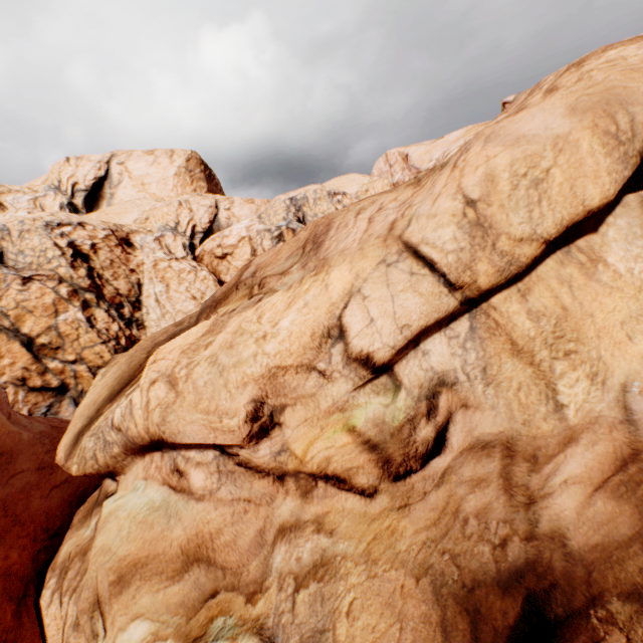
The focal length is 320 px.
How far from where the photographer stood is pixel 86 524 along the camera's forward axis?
31.5 feet

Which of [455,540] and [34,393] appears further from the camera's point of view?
[34,393]

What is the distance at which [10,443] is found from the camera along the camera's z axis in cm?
1038

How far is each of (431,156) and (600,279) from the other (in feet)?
143

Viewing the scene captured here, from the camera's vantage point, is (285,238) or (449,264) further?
(285,238)

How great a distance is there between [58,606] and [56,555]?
1.57 metres

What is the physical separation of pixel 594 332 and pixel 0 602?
15120 millimetres

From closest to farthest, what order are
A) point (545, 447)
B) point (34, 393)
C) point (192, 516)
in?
point (545, 447), point (192, 516), point (34, 393)

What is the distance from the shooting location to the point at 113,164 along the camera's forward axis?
207ft

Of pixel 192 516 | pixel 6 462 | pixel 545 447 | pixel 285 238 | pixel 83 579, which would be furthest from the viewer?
pixel 285 238

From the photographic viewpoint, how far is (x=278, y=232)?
38000 mm

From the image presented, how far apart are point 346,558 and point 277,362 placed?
13.5ft

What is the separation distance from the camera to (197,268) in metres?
36.5

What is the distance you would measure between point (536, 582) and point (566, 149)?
306 inches

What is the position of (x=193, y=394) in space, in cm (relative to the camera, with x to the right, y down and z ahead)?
(-245, 139, 616)

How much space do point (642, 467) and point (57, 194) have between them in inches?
3297

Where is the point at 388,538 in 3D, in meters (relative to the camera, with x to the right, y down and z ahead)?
(1.33, 4.31, 6.40)

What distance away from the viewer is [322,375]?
637 cm

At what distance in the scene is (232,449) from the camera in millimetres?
6637

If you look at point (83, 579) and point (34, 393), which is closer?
point (83, 579)

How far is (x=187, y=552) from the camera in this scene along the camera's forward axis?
21.5 ft

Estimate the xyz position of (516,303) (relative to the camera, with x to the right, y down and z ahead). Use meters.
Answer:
(3.81, -0.34, 6.27)

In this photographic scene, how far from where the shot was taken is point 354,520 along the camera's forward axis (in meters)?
6.58
